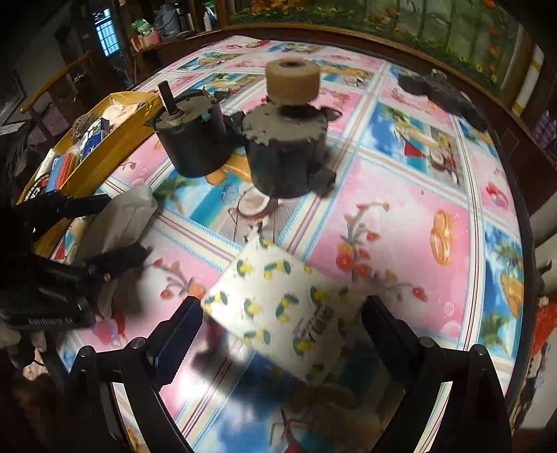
**Can you tell me whether point (180, 298) or point (206, 233) is closer to the camera? Reply in plain English.**
Between point (180, 298) and point (206, 233), the lens is nearest to point (180, 298).

**Let me know the depth of point (213, 151). Reply in plain English.**
Along the camera's viewing axis, point (213, 151) is 0.160 m out.

**Who is nearer to the camera, point (429, 303) or point (171, 185)? Reply in plain English.**
Checking point (429, 303) against point (171, 185), the one with less depth is point (429, 303).

**Check whether the distance from the camera to point (222, 178) is below 0.3 m. True or false?**
true

**i need the depth for point (446, 198)
Reply in plain English.**
Point (446, 198) has a depth from the camera of 0.154 m.

**what is distance between point (446, 198) and point (222, 178)
Reply in plain English.**
The actual distance between point (446, 198) and point (222, 178) is close to 0.201 m.

**What's the distance between point (429, 303) and point (171, 185)? Reply in plain English.**
The vector from point (429, 303) to point (171, 185) has a length of 0.224 m.

